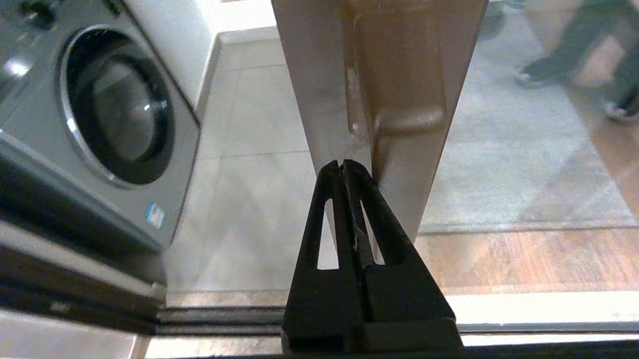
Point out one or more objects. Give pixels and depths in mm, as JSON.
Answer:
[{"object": "small blue sticker", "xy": [156, 215], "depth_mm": 1126}, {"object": "washer", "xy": [90, 130], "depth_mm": 853}]

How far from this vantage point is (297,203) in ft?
4.113

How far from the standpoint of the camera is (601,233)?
1.029 meters

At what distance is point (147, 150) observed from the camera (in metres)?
1.098

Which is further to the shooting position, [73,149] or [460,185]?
[460,185]

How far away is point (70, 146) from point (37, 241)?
0.244 meters

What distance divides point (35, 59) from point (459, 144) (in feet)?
4.287

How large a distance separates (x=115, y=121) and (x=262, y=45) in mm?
944

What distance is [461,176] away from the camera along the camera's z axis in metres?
1.184

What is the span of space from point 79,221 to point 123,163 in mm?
203

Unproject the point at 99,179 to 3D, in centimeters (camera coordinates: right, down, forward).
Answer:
(-61.8, -0.4, 89.1)

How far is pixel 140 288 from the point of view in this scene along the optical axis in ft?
3.396

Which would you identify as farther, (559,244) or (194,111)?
(194,111)

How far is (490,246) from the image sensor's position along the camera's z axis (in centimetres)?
106.2

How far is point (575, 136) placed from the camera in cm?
120.4

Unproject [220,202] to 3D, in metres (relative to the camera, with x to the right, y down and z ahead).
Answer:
(-0.411, 0.087, 1.307)

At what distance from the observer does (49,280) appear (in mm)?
730
